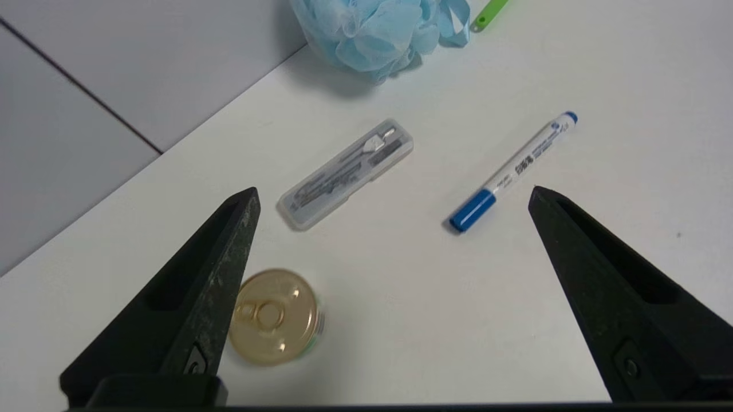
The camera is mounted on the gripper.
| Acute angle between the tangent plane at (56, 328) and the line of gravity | 90° |
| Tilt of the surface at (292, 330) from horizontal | 1° |
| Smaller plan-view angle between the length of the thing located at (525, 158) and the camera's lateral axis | 42° |
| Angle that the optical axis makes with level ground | 66° |
